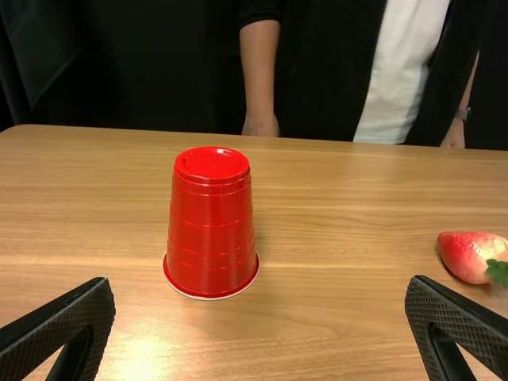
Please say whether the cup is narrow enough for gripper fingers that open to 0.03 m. no
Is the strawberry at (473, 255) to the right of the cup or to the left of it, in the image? right
